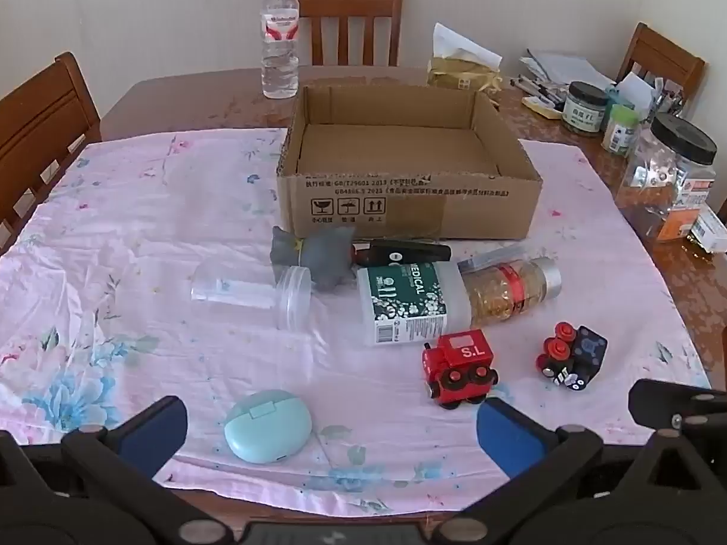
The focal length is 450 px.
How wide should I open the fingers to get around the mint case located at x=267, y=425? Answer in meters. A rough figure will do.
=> Probably around 0.06 meters.
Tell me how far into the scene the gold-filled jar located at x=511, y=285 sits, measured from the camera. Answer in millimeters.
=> That's 338 millimeters.
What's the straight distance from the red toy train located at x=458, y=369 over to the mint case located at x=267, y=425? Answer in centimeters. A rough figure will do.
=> 14 centimeters
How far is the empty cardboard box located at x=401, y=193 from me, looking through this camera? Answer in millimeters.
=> Maybe 391 millimeters.
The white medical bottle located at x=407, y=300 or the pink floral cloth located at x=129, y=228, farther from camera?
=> Probably the pink floral cloth.
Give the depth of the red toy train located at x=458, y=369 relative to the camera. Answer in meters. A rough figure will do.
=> Looks like 0.31 meters.
